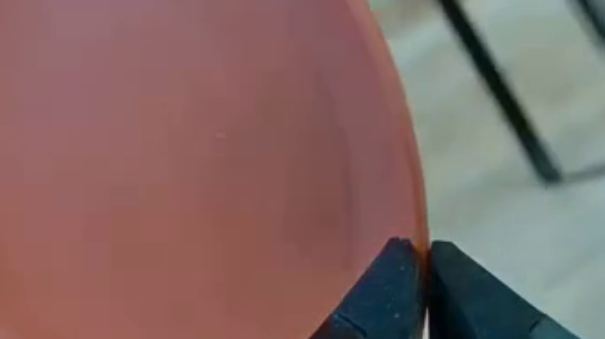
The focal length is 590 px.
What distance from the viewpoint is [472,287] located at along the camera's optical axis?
8.1cm

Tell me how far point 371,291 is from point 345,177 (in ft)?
0.13

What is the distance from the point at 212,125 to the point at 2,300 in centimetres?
8.4

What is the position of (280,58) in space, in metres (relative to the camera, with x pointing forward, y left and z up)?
(0.119, 0.004, 0.022)

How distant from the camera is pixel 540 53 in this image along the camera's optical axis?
305 mm

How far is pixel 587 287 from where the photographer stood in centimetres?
29.0

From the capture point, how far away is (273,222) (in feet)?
0.43

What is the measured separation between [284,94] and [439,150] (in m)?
0.20

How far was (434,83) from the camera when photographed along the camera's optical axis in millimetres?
313

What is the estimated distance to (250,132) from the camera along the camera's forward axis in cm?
12.7

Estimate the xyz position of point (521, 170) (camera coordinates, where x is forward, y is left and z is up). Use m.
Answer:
(0.301, -0.117, -0.001)

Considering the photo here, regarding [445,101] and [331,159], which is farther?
[445,101]

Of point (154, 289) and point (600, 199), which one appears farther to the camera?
point (600, 199)

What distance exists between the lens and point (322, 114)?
0.12m

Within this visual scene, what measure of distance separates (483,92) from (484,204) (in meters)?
0.06

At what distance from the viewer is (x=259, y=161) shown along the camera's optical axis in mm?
128

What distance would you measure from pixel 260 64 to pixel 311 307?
0.177 ft

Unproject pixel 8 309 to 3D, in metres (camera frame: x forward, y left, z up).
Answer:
(0.168, 0.079, -0.038)

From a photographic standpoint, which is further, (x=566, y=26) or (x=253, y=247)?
(x=566, y=26)

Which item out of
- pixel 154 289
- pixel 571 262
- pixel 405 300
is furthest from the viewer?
pixel 571 262

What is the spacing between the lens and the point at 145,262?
148mm

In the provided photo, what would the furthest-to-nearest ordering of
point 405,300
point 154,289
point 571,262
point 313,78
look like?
point 571,262 > point 154,289 > point 313,78 > point 405,300

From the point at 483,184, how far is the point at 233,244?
0.20 meters
